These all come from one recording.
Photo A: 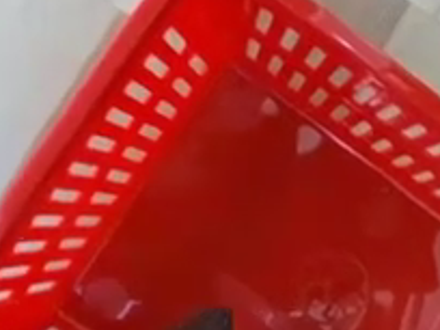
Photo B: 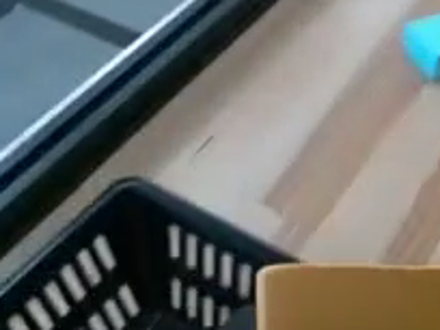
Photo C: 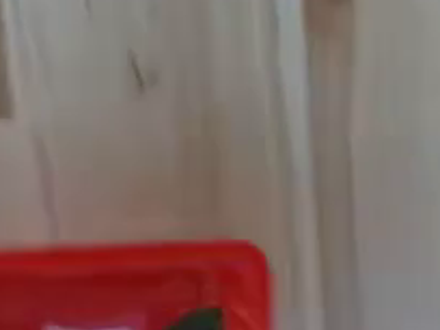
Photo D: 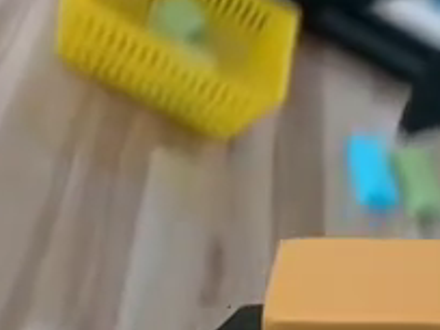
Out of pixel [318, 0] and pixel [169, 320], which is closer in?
Pixel [169, 320] is in front.
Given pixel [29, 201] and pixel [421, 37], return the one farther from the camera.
Pixel [421, 37] is further away.
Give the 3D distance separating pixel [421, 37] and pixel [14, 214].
I'd say 465mm.
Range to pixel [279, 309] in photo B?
Its depth is about 79mm.
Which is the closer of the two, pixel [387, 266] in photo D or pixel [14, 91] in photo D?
Pixel [387, 266] in photo D, I think.
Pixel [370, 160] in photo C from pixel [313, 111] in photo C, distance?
About 24mm, straight-line.
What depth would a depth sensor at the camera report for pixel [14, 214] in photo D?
Somewhere near 378mm.
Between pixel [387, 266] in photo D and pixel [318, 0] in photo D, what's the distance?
approx 544mm
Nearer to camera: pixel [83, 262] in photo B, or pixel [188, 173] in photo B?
Pixel [83, 262] in photo B is in front.
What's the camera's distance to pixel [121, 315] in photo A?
203mm, roughly.
